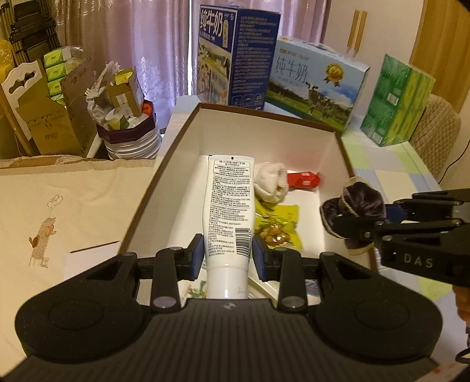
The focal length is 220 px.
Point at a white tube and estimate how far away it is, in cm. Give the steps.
Location: (229, 206)
Edges: (203, 226), (253, 228)
Span in the image = sqrt((253 - 203)^2 + (228 - 226)^2) = 50 px
True span ≈ 3.6 cm
Distance = focal length * true span / span in the image = 220 * 3.6 / 50 = 15.8 cm
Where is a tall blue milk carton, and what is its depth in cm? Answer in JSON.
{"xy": [238, 56], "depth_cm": 34.3}
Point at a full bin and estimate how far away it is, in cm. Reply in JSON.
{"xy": [129, 129], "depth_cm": 84.4}
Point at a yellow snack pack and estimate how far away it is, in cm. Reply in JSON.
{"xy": [278, 226], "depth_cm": 30.5}
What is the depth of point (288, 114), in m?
0.573
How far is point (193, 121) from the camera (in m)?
0.327
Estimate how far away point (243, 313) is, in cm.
5.6
